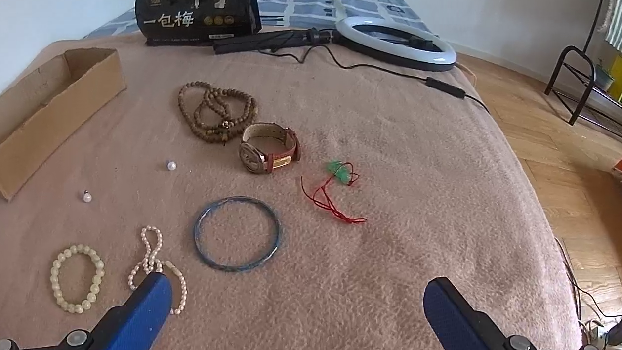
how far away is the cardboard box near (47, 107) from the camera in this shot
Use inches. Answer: 10.1 inches.
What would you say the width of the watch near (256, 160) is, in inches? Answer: 2.3 inches.
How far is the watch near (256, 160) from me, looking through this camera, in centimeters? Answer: 27.8 centimeters.
